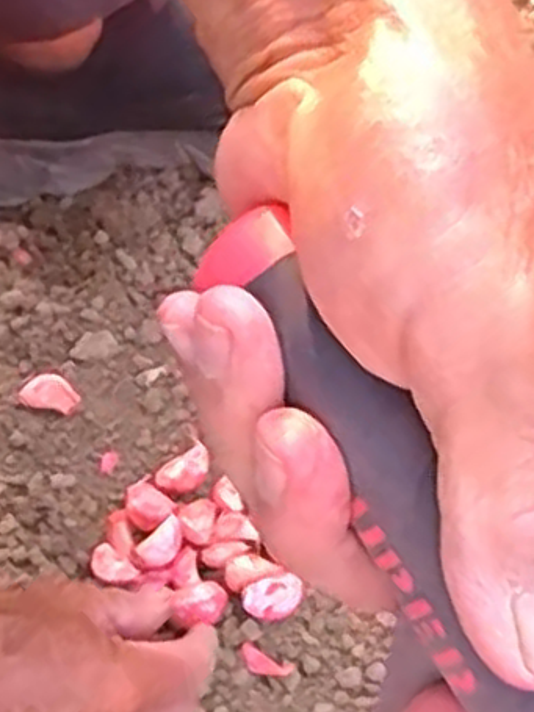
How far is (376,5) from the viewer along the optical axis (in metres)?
0.175

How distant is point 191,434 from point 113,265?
0.363 ft

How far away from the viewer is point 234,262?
196 millimetres

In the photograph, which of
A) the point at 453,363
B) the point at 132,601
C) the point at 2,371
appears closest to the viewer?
the point at 453,363

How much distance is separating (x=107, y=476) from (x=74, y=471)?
17mm

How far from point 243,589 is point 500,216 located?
351 millimetres

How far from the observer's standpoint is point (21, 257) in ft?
1.905

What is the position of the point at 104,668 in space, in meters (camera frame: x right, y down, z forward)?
(-0.060, 0.116, 0.370)

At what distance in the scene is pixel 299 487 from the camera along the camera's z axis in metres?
0.180

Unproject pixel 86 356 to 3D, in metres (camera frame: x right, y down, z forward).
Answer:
(-0.097, 0.000, 0.554)

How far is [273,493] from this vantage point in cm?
18.4

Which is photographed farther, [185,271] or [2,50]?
[185,271]

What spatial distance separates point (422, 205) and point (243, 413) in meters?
0.051

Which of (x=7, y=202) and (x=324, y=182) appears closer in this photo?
(x=324, y=182)

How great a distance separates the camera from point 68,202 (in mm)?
609

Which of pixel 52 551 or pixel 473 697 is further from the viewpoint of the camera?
pixel 52 551

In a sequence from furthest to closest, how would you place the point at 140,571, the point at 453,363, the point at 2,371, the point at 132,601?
the point at 2,371
the point at 140,571
the point at 132,601
the point at 453,363

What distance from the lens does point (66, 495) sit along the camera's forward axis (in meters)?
0.516

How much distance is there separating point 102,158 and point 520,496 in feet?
1.556

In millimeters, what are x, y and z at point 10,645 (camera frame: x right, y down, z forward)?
(-96, 108, 370)

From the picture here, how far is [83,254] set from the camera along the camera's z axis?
581mm

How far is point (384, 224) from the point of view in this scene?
0.160m

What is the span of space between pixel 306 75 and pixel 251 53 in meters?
0.018
